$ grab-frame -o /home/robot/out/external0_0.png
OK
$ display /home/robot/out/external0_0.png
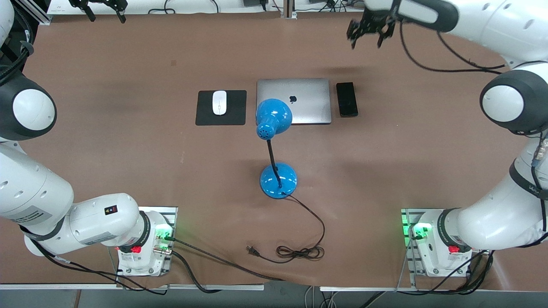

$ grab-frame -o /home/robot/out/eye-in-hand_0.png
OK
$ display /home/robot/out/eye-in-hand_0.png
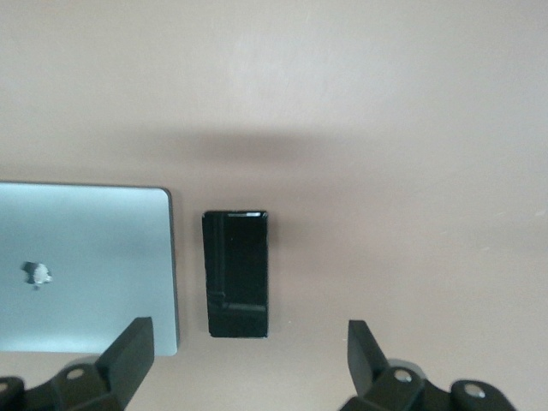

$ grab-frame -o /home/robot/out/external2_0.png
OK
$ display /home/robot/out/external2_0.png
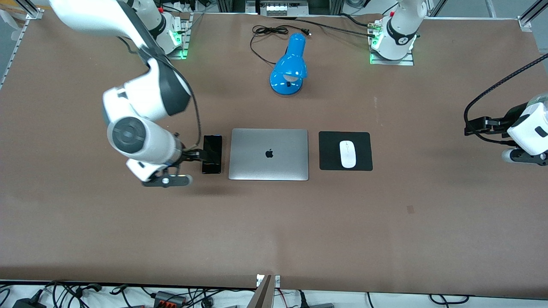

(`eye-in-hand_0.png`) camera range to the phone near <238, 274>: 379 mm
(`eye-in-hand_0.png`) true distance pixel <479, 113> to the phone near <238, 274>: 311 mm
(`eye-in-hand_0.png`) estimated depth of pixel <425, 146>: 348 mm
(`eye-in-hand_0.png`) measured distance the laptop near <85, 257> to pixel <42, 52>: 215 mm
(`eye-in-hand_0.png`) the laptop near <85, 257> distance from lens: 371 mm
